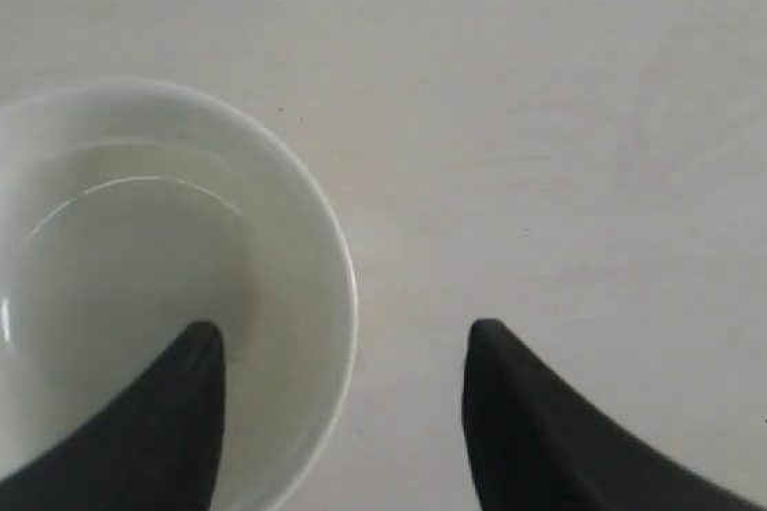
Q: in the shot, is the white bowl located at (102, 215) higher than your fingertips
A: Yes.
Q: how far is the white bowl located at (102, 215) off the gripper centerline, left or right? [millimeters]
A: From here, 80 millimeters to the left.
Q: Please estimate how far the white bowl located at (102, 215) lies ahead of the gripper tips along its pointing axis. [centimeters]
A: 10.6 centimeters in the pointing direction.
